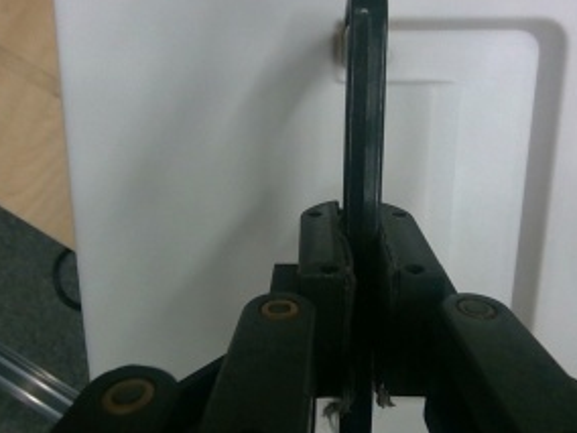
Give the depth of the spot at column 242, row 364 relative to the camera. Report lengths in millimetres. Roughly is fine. 61 millimetres.
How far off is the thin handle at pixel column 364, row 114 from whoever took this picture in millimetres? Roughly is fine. 87 millimetres.
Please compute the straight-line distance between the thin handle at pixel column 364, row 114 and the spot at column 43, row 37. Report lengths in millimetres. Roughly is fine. 248 millimetres.
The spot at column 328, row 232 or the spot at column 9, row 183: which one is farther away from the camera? The spot at column 9, row 183.
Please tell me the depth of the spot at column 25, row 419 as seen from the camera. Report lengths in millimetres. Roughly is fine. 1078 millimetres.
